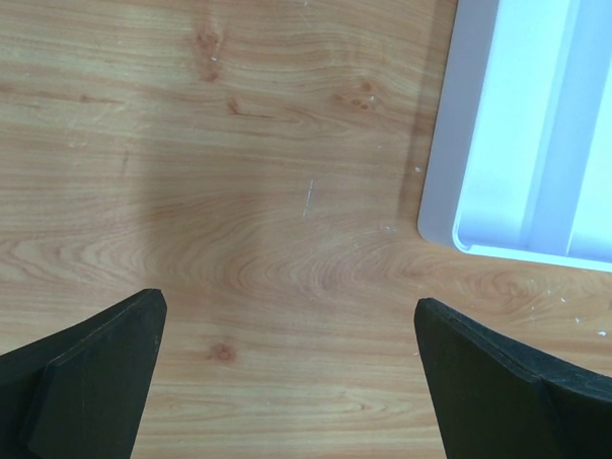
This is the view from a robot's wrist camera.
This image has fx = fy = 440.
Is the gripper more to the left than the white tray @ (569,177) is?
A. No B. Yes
B. Yes
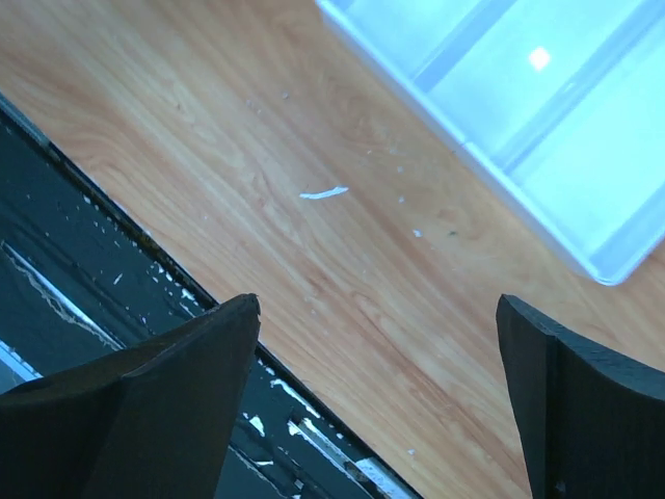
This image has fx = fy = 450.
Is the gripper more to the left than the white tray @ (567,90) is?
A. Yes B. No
A. Yes
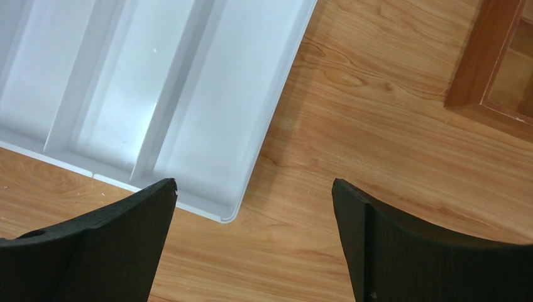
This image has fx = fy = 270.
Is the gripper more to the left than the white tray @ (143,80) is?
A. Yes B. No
B. No
